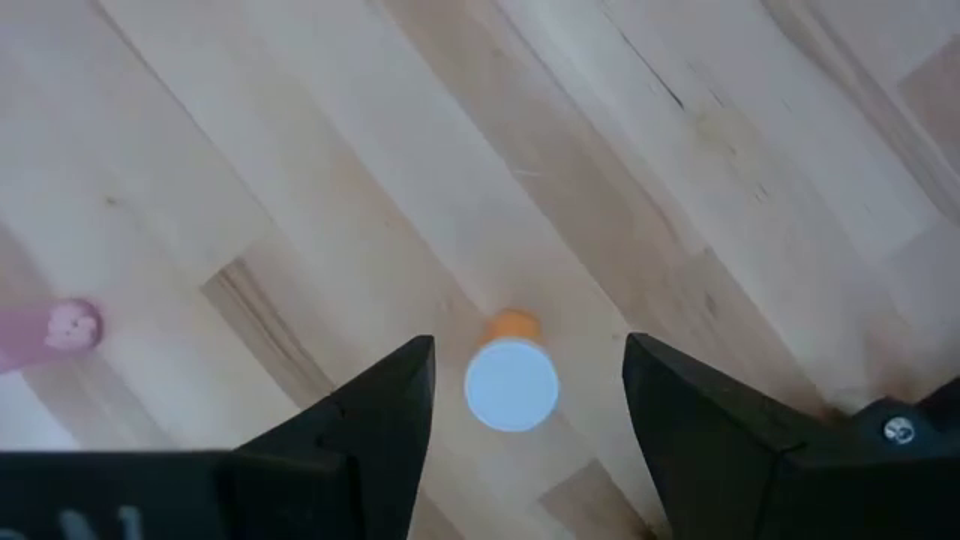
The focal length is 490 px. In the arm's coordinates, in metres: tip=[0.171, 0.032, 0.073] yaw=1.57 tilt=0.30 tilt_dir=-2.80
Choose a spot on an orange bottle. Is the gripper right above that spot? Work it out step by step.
Orange bottle: pixel (510, 375)
Where the gripper would land: (534, 335)
Offset right in the image ≈ -0.006 m
Offset up in the image ≈ -0.011 m
Image right, in the arm's axes = (cos(yaw), sin(yaw)) = (cos(1.57), sin(1.57)) = (0.001, 1.000)
Image up, in the arm's axes = (-sin(yaw), cos(yaw)) = (-1.000, 0.001)
Move = offset right × image right + offset up × image up = -0.006 × (0.001, 1.000) + (-0.011) × (-1.000, 0.001) = (0.011, -0.006) m
New position = tip + move = (0.171, 0.032) + (0.011, -0.006) = (0.182, 0.026) m
Distance to move = √(0.011² + (-0.006)²) = 0.013 m
Lined up (within 0.02 m)? 0.013 < 0.02, so yes
